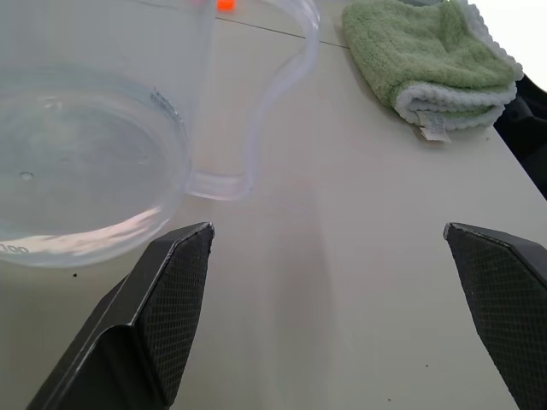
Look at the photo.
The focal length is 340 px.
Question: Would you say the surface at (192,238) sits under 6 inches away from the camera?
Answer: Yes.

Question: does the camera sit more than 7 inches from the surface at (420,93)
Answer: Yes.

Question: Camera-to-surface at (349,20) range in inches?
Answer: 11.7 inches.

